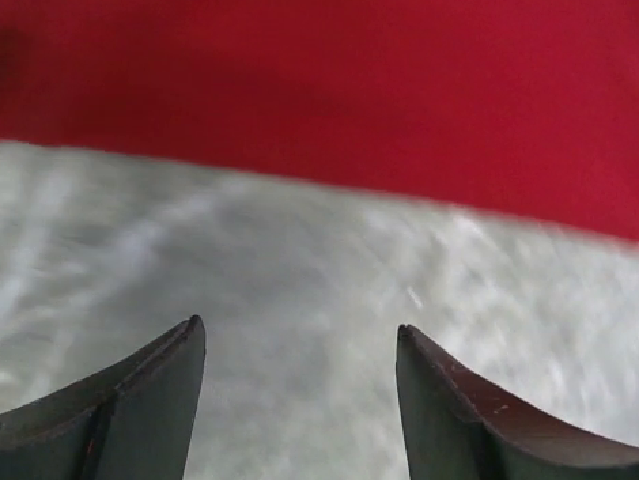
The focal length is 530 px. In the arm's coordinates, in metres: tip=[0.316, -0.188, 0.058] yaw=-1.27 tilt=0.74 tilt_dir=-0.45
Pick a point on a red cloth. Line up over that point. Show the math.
Red cloth: at (568, 83)
Going straight down, the gripper lands at: (235, 281)
Error right in the picture: about 0.149 m
Error up in the picture: about 0.065 m
Picture right, in the arm's axes = (cos(yaw), sin(yaw)) = (cos(-1.27), sin(-1.27)) = (0.296, -0.955)
Picture up, in the arm's axes = (-sin(yaw), cos(yaw)) = (0.955, 0.296)
Move = error right * picture right + error up * picture up = 0.149 * (0.296, -0.955) + 0.065 * (0.955, 0.296) = (0.106, -0.123) m
Goal = tip + move = (0.316, -0.188) + (0.106, -0.123) = (0.422, -0.311) m
Distance to move = sqrt(0.106^2 + (-0.123)^2) = 0.162 m
Lined up before the move (within 0.02 m)? 0.162 >= 0.02, so no
